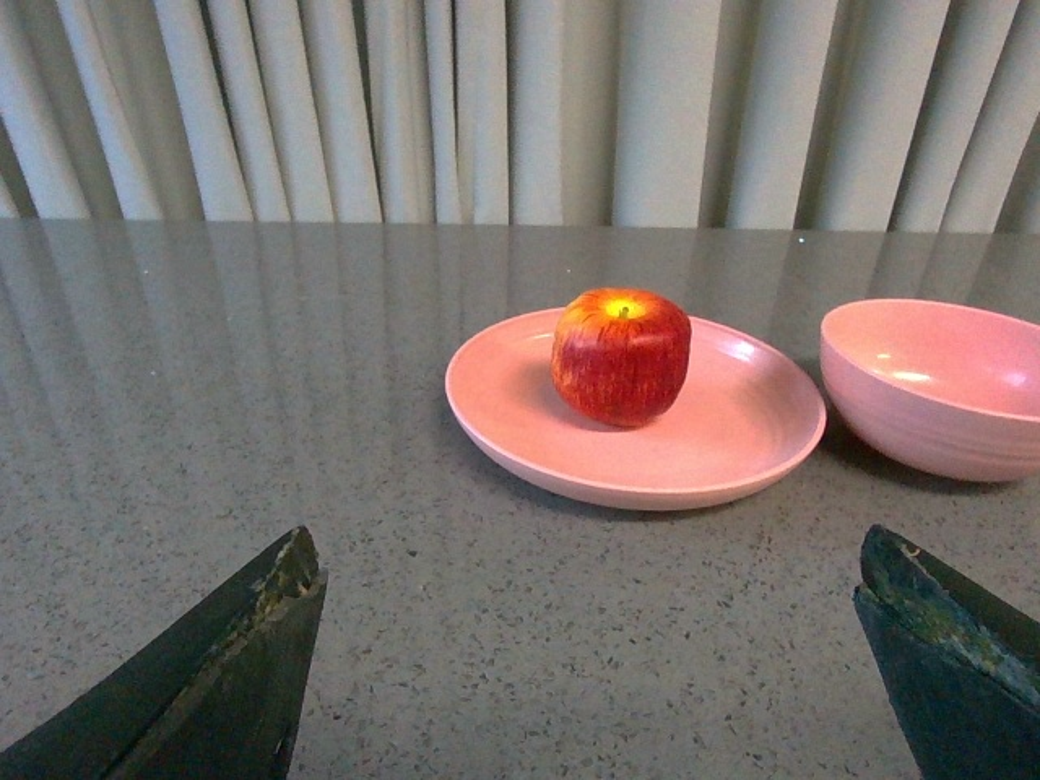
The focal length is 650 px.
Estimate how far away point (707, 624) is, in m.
0.238
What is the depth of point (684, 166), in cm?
69.5
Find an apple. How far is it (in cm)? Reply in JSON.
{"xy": [619, 340], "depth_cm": 30.7}
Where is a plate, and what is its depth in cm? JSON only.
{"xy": [745, 421], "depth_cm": 35.1}
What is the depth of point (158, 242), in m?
0.650
